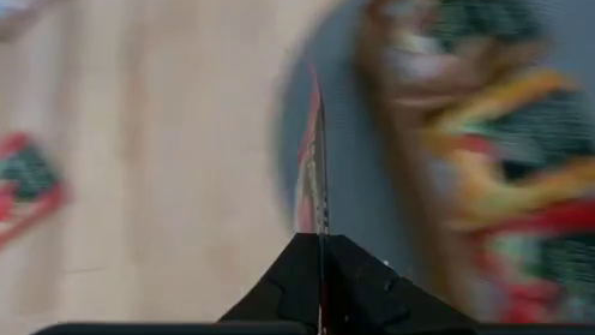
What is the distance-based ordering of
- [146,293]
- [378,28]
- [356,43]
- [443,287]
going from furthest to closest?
[356,43] → [378,28] → [146,293] → [443,287]

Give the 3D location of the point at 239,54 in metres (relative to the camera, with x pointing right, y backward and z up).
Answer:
(-0.046, -0.308, 0.088)

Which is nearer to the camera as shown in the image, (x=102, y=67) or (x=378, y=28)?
(x=378, y=28)

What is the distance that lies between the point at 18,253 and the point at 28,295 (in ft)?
0.093

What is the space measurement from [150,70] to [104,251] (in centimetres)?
14.1

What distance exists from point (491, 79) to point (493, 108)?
0.018 metres

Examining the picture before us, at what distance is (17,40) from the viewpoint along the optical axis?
1.012ft

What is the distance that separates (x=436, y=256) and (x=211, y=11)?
10.12 inches

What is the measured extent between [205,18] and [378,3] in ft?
0.473

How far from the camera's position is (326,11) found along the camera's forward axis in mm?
329

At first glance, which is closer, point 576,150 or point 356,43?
point 576,150

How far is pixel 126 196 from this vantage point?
0.256 m

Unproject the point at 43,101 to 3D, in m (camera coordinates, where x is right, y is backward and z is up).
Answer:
(-0.190, -0.285, 0.049)

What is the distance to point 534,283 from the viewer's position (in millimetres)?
182

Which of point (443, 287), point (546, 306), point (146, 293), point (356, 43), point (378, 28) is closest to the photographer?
point (546, 306)

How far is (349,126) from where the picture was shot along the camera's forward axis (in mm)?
282

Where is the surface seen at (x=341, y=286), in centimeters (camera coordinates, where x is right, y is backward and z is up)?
(0.9, -8.1, -2.5)

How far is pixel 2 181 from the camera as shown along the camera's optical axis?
0.257 meters

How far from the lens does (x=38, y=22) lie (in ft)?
1.040

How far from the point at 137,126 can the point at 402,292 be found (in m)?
0.253

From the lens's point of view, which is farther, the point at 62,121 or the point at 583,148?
the point at 62,121

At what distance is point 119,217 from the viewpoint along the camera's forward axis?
250 millimetres

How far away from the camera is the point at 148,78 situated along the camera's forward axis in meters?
0.296
